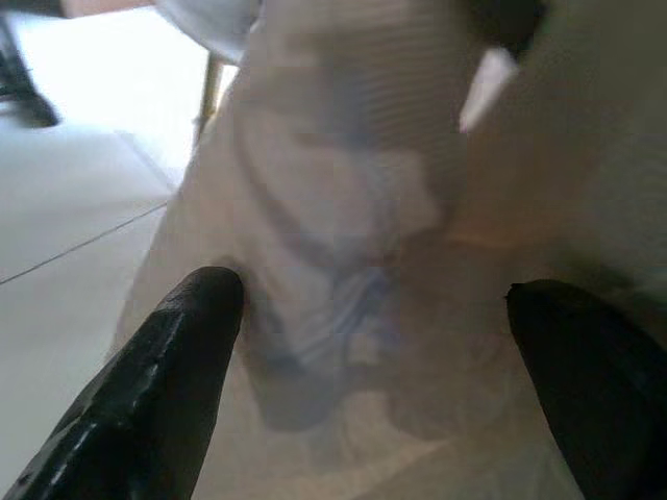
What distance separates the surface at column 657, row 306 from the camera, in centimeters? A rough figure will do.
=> 8 cm from the camera.
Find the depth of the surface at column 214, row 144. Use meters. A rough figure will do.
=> It's about 0.10 m away.
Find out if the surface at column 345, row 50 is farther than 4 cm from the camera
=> Yep.
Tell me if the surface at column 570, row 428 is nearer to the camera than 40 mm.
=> Nope.
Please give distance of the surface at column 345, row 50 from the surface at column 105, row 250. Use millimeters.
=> Looks like 847 mm.
